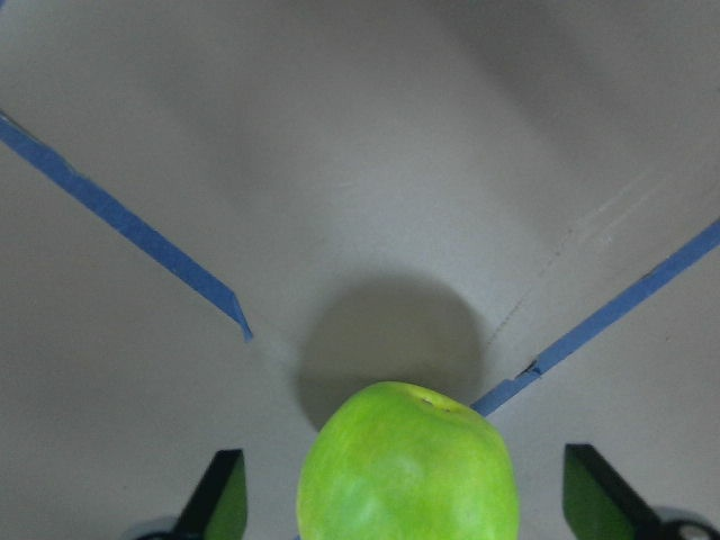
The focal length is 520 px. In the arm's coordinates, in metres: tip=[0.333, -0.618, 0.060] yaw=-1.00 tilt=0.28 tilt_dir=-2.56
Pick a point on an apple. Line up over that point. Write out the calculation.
Apple: pixel (407, 464)
Where the gripper would land: (396, 414)
Error right in the picture ≈ 0.003 m
Error up in the picture ≈ -0.008 m
Picture right, in the arm's axes = (cos(yaw), sin(yaw)) = (cos(-1.00), sin(-1.00)) = (0.540, -0.841)
Picture up, in the arm's axes = (-sin(yaw), cos(yaw)) = (0.841, 0.540)
Move = error right × picture right + error up × picture up = 0.003 × (0.540, -0.841) + (-0.008) × (0.841, 0.540) = (-0.005, -0.007) m
Target = tip + move = (0.333, -0.618) + (-0.005, -0.007) = (0.328, -0.625) m
Distance to move = √((-0.005)² + (-0.007)²) = 0.009 m
Lined up before moving (within 0.02 m)? 0.009 < 0.02, so yes
